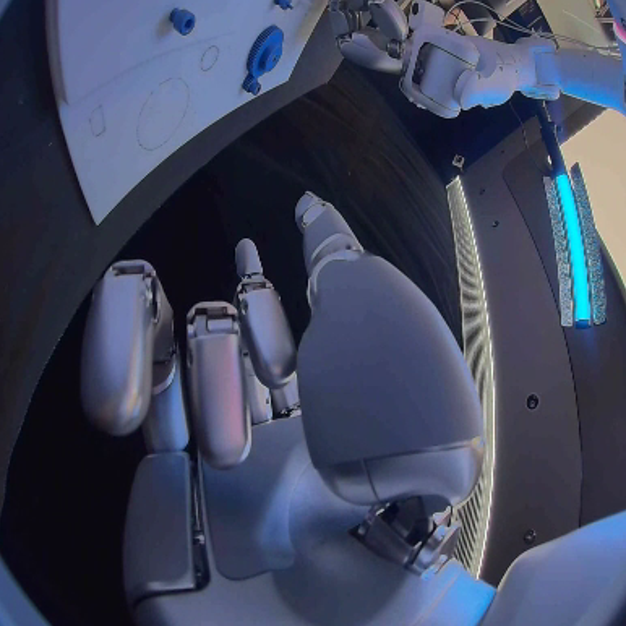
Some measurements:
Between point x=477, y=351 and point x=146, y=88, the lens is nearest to point x=146, y=88.
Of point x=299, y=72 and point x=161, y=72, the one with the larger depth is point x=299, y=72.
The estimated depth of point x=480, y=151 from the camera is 2155 mm.
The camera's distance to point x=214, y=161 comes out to 325 mm.
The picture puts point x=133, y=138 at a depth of 123 mm.
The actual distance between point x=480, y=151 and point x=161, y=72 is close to 3587 mm.
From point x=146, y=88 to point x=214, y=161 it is 242 mm.
